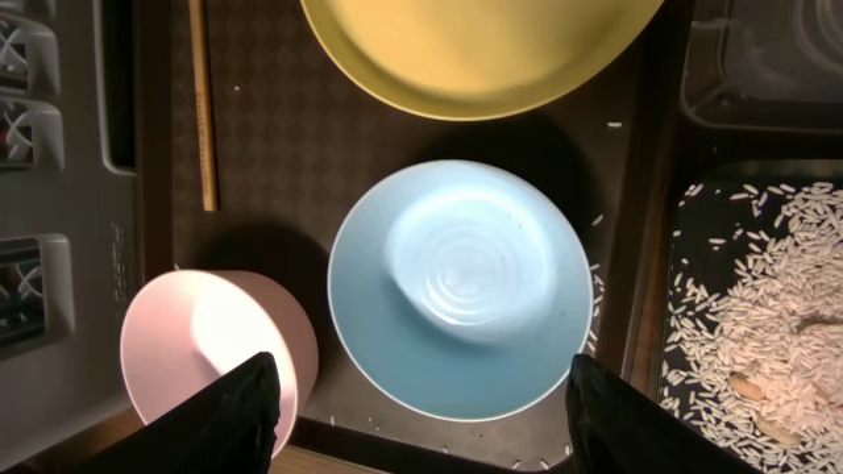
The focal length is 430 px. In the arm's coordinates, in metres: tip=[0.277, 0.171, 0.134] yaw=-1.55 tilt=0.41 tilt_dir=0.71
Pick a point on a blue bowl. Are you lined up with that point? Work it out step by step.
Blue bowl: pixel (461, 282)
Spot straight below the gripper: (489, 271)
Gap right in the picture ≈ -0.015 m
Gap up in the picture ≈ -0.007 m
Picture right, in the arm's axes = (cos(yaw), sin(yaw)) = (cos(-1.55), sin(-1.55)) = (0.021, -1.000)
Picture up, in the arm's axes = (-sin(yaw), cos(yaw)) = (1.000, 0.021)
Move = gap right × picture right + gap up × picture up = -0.015 × (0.021, -1.000) + (-0.007) × (1.000, 0.021) = (-0.007, 0.015) m
Target = tip + move = (0.277, 0.171) + (-0.007, 0.015) = (0.270, 0.186) m
Distance to move = √((-0.007)² + 0.015²) = 0.017 m
Lined up (within 0.02 m)? 0.017 < 0.02, so yes
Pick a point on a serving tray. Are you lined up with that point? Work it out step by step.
Serving tray: pixel (291, 158)
Spot straight below the gripper: (489, 271)
Gap right in the picture ≈ -0.119 m
Gap up in the picture ≈ 0.061 m
Picture right, in the arm's axes = (cos(yaw), sin(yaw)) = (cos(-1.55), sin(-1.55)) = (0.021, -1.000)
Picture up, in the arm's axes = (-sin(yaw), cos(yaw)) = (1.000, 0.021)
Move = gap right × picture right + gap up × picture up = -0.119 × (0.021, -1.000) + 0.061 × (1.000, 0.021) = (0.059, 0.120) m
Target = tip + move = (0.277, 0.171) + (0.059, 0.120) = (0.336, 0.291) m
Distance to move = √(0.059² + 0.120²) = 0.134 m
Lined up (within 0.02 m)? 0.134 ≥ 0.02, so no
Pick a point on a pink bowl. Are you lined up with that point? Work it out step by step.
Pink bowl: pixel (199, 344)
Spot straight below the gripper: (489, 271)
Gap right in the picture ≈ -0.195 m
Gap up in the picture ≈ -0.064 m
Picture right, in the arm's axes = (cos(yaw), sin(yaw)) = (cos(-1.55), sin(-1.55)) = (0.021, -1.000)
Picture up, in the arm's axes = (-sin(yaw), cos(yaw)) = (1.000, 0.021)
Move = gap right × picture right + gap up × picture up = -0.195 × (0.021, -1.000) + (-0.064) × (1.000, 0.021) = (-0.068, 0.194) m
Target = tip + move = (0.277, 0.171) + (-0.068, 0.194) = (0.209, 0.365) m
Distance to move = √((-0.068)² + 0.194²) = 0.206 m
Lined up (within 0.02 m)? 0.206 ≥ 0.02, so no
